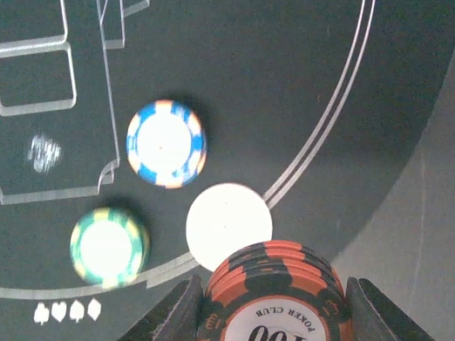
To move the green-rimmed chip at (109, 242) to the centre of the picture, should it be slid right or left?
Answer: right
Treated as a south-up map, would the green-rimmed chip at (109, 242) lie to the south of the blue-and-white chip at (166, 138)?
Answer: no
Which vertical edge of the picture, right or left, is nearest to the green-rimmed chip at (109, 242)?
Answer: left
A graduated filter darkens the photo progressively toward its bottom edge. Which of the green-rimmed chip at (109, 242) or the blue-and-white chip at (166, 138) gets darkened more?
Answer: the green-rimmed chip
